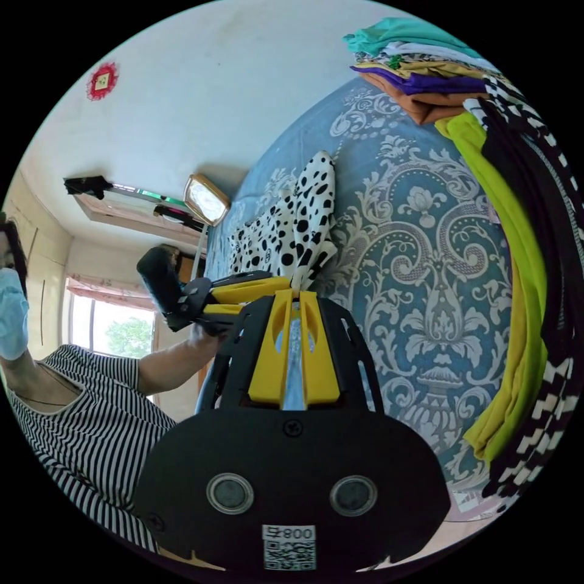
Input: The point at (303, 162) — depth? Round it. Tell me briefly.
Output: Approximately 0.5 m.
Input: The point at (418, 294) — depth? Round it. Tell me briefly.
Output: Approximately 0.2 m.
Input: The point at (184, 238) — depth? Round it. Tell me briefly.
Output: Approximately 2.7 m.
Input: The point at (143, 315) — depth? Round it. Tell me briefly.
Output: Approximately 3.3 m.
Input: The point at (180, 204) — depth? Round it. Tell me briefly.
Output: Approximately 1.5 m.
Input: The point at (190, 259) — depth? Round it. Tell me briefly.
Output: Approximately 3.3 m.
Input: how far is it the point at (184, 238) to the point at (143, 315)
Round it. Tell me briefly.
Output: approx 2.4 m
